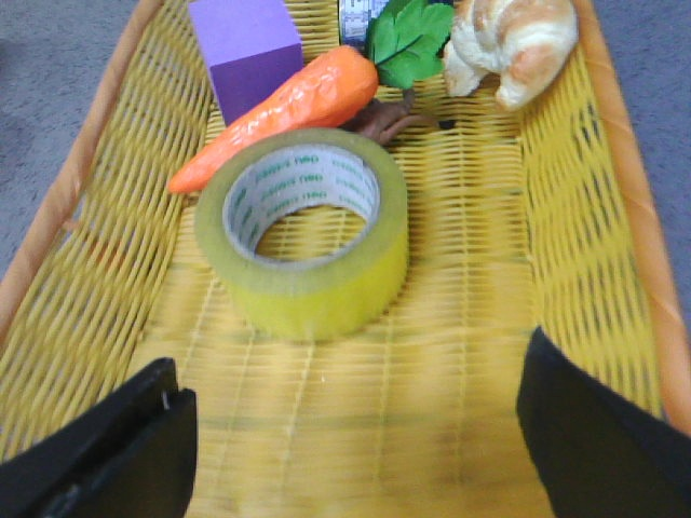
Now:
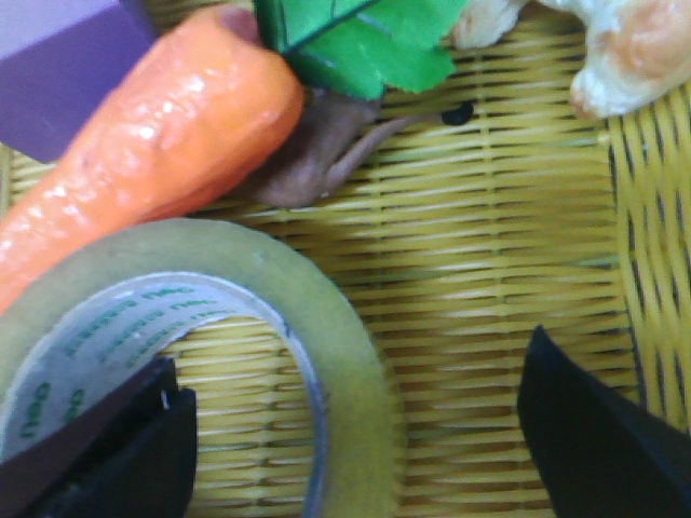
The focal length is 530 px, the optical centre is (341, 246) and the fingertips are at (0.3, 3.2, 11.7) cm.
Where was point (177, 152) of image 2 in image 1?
[325, 93]
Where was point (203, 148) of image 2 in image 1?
[336, 93]
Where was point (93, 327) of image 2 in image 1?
[269, 171]
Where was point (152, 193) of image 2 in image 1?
[310, 112]
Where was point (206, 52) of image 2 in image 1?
[344, 55]
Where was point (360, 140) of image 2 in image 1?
[398, 121]
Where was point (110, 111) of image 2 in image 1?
[295, 78]
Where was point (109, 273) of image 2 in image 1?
[283, 144]
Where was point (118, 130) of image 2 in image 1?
[299, 84]
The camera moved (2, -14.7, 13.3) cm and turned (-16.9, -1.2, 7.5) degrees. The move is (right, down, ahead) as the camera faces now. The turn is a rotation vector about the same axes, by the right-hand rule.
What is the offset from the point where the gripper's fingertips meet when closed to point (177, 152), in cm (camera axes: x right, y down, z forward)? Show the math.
Match in image 1: (325, 93)
Lens distortion: small
With the camera's turn undone = (325, 93) rotated by (16.9, 1.2, -7.5) degrees = (301, -94)
Parallax in y = -94 − 152 = -246 px
Pixels from centre = -94 − 246 = -340 px
Depth = (focal length × move down − pixels from centre × move ahead) / parallax = (530 × (-14.7) − (-340) × 13.3) / (-246) = (-7791 − (-4522)) / (-246) = -3269 / (-246) = 13.3 cm
Right of the camera = (x − centre x) × depth / focal length = (177 − 341) × 13.3 / 530 = -4.1 cm
Down from the camera = (y − centre y) × depth / focal length = (152 − 246) × 13.3 / 530 = -2.4 cm
Offset = (right, down, depth) − fingertips = (-4.1, -2.4, 13.3) − (0.3, 3.2, 11.7) = (-4.4, -5.6, 1.6) cm
Between the fingers? no
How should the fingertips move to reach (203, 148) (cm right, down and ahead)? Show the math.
Match in image 1: (336, 93)
Lens distortion: small
With the camera's turn undone = (336, 93) rotated by (16.9, 1.2, -7.5) degrees = (313, -96)
Parallax in y = -96 − 148 = -244 px
Pixels from centre = -96 − 246 = -342 px
Depth = (focal length × move down − pixels from centre × move ahead) / parallax = (530 × (-14.7) − (-342) × 13.3) / (-244) = (-7791 − (-4548.6)) / (-244) = -3242.4 / (-244) = 13.3 cm
Right of the camera = (x − centre x) × depth / focal length = (203 − 341) × 13.3 / 530 = -3.5 cm
Down from the camera = (y − centre y) × depth / focal length = (148 − 246) × 13.3 / 530 = -2.5 cm
Offset = (right, down, depth) − fingertips = (-3.5, -2.5, 13.3) − (0.3, 3.2, 11.7) = (-3.8, -5.7, 1.6) cm
Between the fingers? no
